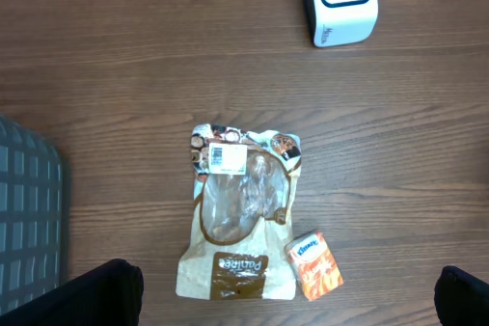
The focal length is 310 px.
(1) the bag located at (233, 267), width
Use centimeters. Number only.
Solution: 13
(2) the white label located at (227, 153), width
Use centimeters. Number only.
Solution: 5
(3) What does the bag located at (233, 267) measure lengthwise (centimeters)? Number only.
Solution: 22
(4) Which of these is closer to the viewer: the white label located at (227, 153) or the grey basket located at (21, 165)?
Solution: grey basket
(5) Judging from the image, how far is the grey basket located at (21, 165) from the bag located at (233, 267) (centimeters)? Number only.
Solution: 25
